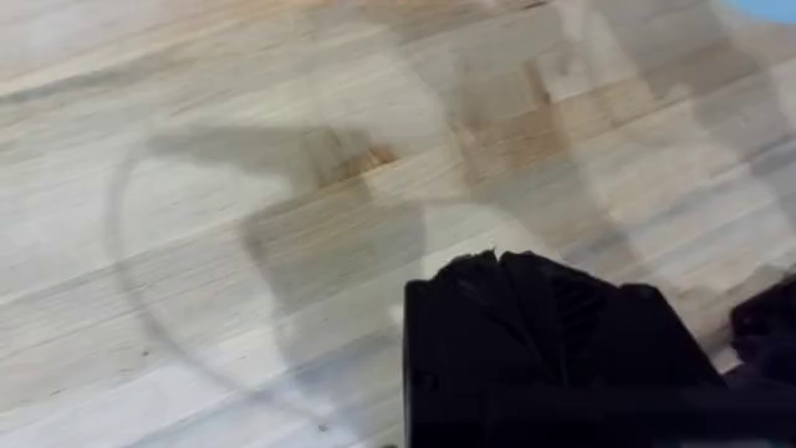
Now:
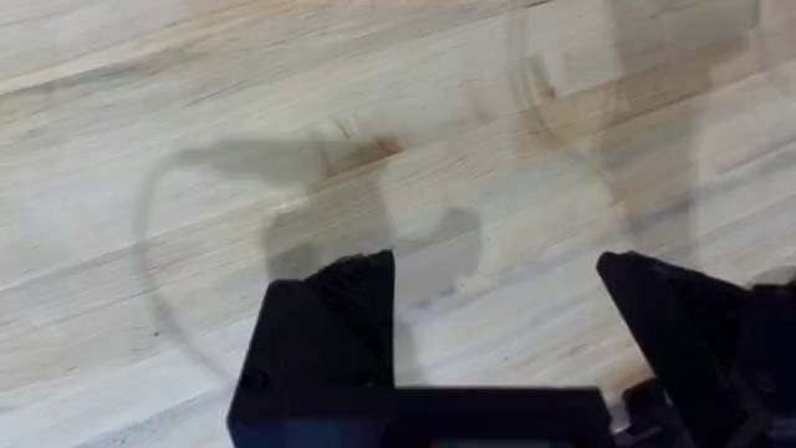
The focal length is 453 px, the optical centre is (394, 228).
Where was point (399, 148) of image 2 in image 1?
[393, 157]
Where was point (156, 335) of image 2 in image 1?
[145, 354]
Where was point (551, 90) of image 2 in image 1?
[546, 95]
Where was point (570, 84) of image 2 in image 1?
[565, 88]
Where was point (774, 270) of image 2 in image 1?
[763, 273]
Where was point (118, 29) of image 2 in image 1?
[96, 34]
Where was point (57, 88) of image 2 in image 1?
[32, 99]
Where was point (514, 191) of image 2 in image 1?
[510, 197]
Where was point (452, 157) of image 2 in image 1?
[447, 164]
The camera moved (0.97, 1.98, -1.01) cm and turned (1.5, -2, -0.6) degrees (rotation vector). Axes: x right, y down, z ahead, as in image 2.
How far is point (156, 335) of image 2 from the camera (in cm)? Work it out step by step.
Match in image 1: (145, 354)
Lens distortion: small
Corrected for the turn = (145, 354) rotated by (-1.5, 2, 0.6) degrees = (162, 362)
Disparity in y = 362 - 335 = 27 px
Pixels from centre = 362 - 228 = 134 px
Depth = (focal length * move down - pixels from centre * move ahead) / disparity = (453 * 1.98 - 134 * (-1.01)) / 27 = (896.94 - (-135.34)) / 27 = 1032.28 / 27 = 38.2 cm
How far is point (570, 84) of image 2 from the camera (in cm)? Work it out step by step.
Match in image 1: (565, 88)
Lens distortion: small
Corrected for the turn = (565, 88) rotated by (-1.5, 2, 0.6) degrees = (583, 101)
Disparity in y = 101 - 84 = 17 px
Pixels from centre = 101 - 228 = -127 px
Depth = (focal length * move down - pixels from centre * move ahead) / disparity = (453 * 1.98 - (-127) * (-1.01)) / 17 = (896.94 - 128.27) / 17 = 768.67 / 17 = 45.2 cm
